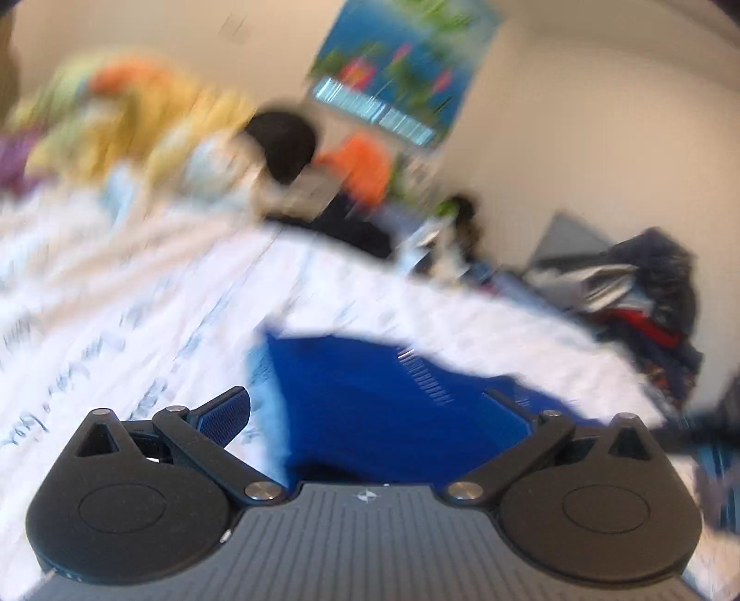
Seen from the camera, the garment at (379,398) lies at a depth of 29cm.
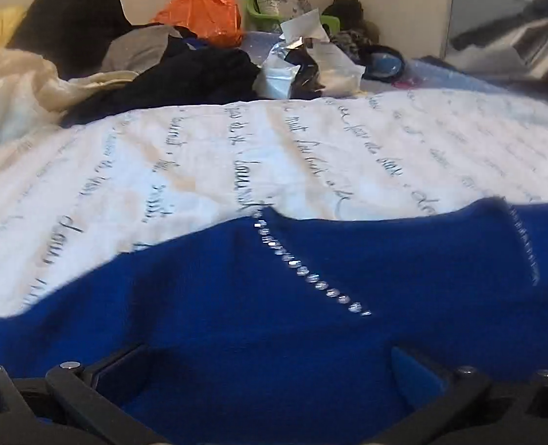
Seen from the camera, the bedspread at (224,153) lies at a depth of 32cm.
